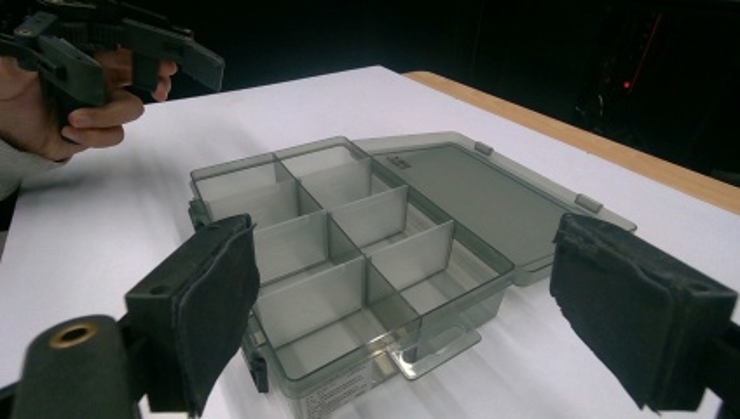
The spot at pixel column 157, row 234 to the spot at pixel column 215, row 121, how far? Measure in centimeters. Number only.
22.2
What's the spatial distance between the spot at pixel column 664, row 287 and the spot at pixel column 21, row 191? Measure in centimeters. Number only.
44.4
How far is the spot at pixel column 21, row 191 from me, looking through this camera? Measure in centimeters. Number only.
33.0
